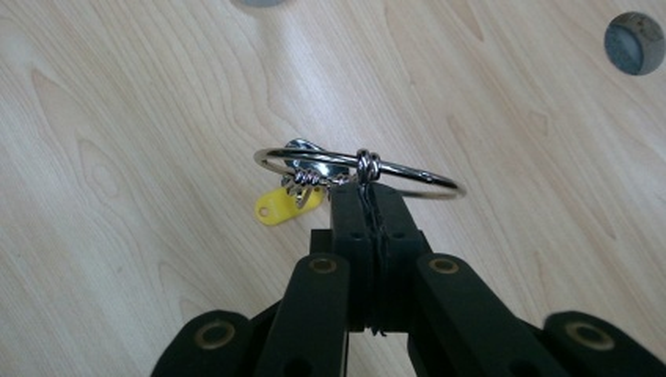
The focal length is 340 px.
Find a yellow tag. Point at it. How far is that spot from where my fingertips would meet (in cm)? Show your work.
Where the fingertips would meet: at (359, 208), depth ≈ 11.2 cm
Yellow tag: at (275, 208), depth ≈ 22.9 cm
Forward = object depth − fingertip depth = 22.9 − 11.2 = 11.7 cm
Right of the fingertips ≈ -4.7 cm
Down from the fingertips ≈ 0.7 cm
Straight-line distance = √(forward² + right² + down²) = √(11.7² + (-4.7)² + 0.7²) = 12.6 cm
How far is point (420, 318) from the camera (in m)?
0.073
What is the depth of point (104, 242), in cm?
22.1
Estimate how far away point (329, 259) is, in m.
0.075
